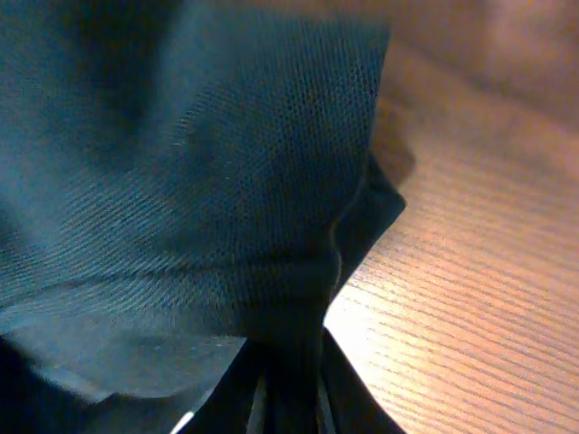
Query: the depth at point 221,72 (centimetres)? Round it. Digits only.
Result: 15
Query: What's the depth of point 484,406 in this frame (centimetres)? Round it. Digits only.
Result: 18
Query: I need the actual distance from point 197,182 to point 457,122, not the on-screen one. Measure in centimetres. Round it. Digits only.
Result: 11
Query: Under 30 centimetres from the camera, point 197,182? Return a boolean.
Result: true
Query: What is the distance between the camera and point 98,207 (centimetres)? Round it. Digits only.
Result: 16
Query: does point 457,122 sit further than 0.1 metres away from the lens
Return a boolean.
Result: true
